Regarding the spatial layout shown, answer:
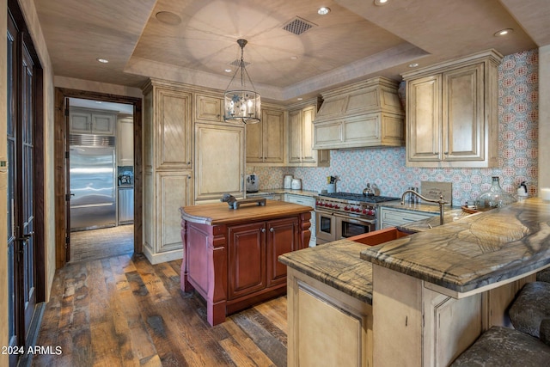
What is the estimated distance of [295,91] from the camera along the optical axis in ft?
15.6

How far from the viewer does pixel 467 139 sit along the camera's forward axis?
299 centimetres

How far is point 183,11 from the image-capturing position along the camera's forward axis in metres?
2.46

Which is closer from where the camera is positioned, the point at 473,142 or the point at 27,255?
the point at 27,255

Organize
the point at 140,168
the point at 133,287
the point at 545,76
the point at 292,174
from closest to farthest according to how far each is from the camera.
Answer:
the point at 545,76 → the point at 133,287 → the point at 140,168 → the point at 292,174

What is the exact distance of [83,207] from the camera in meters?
5.97

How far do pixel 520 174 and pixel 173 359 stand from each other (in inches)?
140

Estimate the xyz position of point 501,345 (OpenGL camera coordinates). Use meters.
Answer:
(0.78, -0.55, -0.99)

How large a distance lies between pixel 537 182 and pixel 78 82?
5.37 m

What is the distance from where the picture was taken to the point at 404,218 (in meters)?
3.35

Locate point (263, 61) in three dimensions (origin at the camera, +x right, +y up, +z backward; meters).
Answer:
(-0.15, 1.55, -3.66)

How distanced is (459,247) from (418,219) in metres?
2.50

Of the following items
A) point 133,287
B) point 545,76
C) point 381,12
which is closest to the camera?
point 381,12

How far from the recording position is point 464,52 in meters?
2.84

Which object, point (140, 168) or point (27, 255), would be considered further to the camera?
point (140, 168)

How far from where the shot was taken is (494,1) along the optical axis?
2021 mm

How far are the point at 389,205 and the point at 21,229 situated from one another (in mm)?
3481

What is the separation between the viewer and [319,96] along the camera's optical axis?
473 centimetres

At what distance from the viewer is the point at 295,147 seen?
523 cm

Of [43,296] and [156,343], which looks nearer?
[156,343]

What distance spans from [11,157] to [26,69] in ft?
2.87

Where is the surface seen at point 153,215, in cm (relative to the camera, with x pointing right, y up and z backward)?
(-165, -43, -393)

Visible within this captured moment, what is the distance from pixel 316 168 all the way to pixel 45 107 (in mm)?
3925
